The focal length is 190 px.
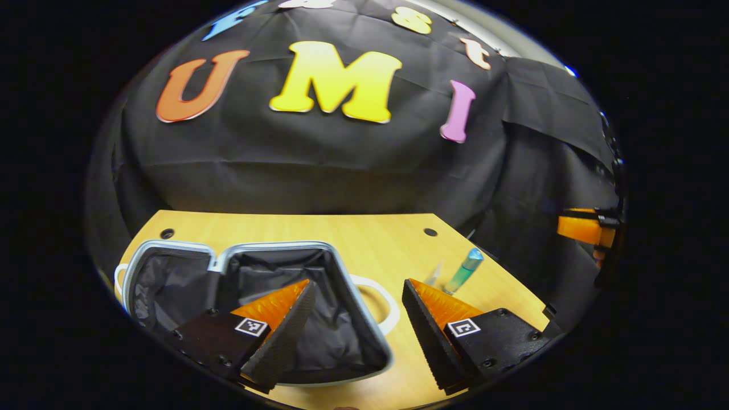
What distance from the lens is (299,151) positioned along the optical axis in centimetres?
45.2

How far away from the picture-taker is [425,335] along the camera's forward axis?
76 millimetres

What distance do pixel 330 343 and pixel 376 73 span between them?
0.728 metres

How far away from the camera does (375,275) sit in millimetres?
382

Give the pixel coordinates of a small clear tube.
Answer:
[434, 275]

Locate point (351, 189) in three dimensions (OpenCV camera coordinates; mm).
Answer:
(-37, -68, 563)

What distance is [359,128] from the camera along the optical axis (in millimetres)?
478

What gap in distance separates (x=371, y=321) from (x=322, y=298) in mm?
114

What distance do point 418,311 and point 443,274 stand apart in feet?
1.277

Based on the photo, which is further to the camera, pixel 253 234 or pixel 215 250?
pixel 253 234

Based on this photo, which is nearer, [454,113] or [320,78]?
[320,78]

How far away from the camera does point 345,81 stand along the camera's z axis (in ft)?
1.285

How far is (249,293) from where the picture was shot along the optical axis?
0.242m

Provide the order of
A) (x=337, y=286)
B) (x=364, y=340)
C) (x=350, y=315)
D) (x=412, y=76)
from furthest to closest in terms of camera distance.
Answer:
(x=412, y=76) → (x=337, y=286) → (x=350, y=315) → (x=364, y=340)

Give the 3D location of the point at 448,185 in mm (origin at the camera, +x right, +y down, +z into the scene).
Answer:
(362, -111, 706)

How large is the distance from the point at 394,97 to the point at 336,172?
328 millimetres

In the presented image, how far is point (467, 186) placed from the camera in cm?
71.6

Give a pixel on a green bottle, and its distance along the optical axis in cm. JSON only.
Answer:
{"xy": [462, 271], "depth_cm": 28.5}

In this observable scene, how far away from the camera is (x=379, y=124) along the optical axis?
19.34 inches

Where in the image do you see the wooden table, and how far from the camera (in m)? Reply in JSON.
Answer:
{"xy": [296, 228], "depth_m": 0.487}
